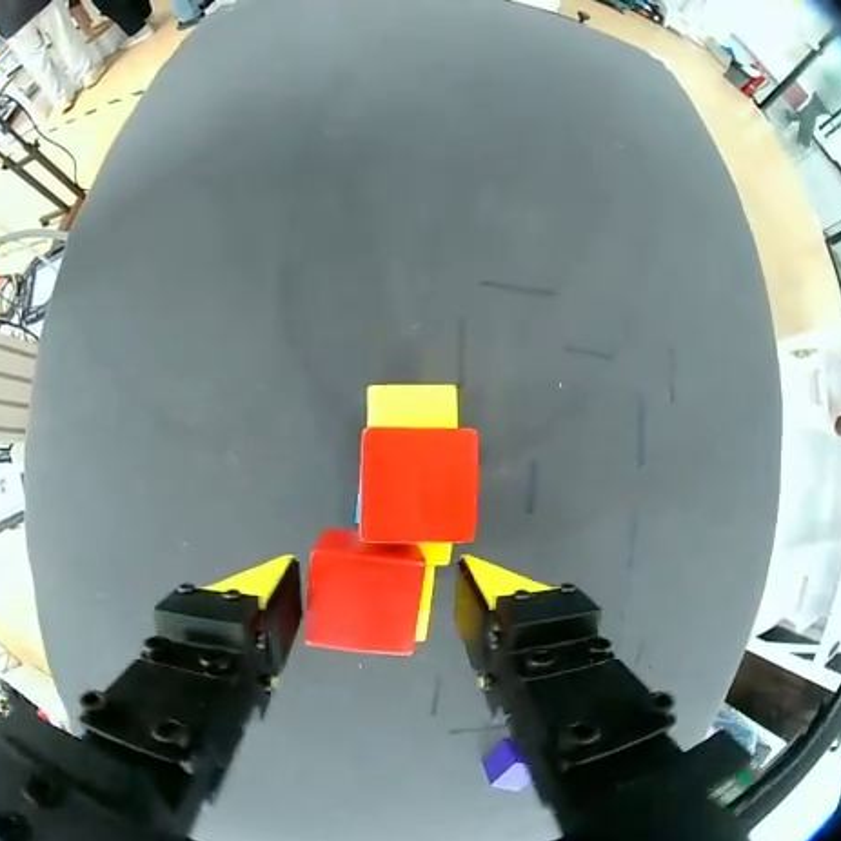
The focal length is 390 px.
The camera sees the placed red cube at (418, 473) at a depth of 9.4 cm.
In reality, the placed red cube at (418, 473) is 2.9 cm wide.
